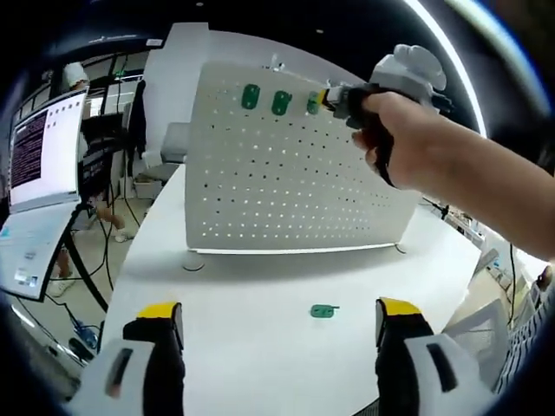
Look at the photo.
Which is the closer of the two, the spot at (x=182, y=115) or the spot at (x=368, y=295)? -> the spot at (x=368, y=295)
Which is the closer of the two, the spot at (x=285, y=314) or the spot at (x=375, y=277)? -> the spot at (x=285, y=314)
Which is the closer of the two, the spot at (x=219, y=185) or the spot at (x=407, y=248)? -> the spot at (x=219, y=185)
